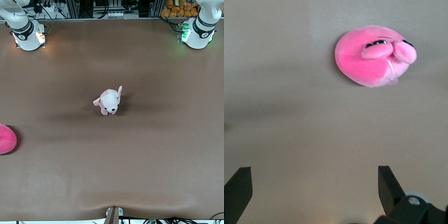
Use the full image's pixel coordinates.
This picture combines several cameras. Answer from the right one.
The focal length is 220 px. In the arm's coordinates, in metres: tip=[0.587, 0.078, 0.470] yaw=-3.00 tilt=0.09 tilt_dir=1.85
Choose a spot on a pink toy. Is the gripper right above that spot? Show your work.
Pink toy: at (372, 55)
Going straight down, the gripper lands at: (321, 78)
Error right in the picture ≈ 0.106 m
Error up in the picture ≈ 0.072 m
Picture right, in the arm's axes = (cos(yaw), sin(yaw)) = (cos(-3.00), sin(-3.00)) = (-0.990, -0.141)
Picture up, in the arm's axes = (-sin(yaw), cos(yaw)) = (0.141, -0.990)
Move = error right · picture right + error up · picture up = 0.106 · (-0.990, -0.141) + 0.072 · (0.141, -0.990) = (-0.095, -0.086) m
Target = tip + move = (0.587, 0.078) + (-0.095, -0.086) = (0.492, -0.008) m
Distance to move = √((-0.095)² + (-0.086)²) = 0.128 m
Lined up (within 0.02 m)? 0.128 ≥ 0.02, so no
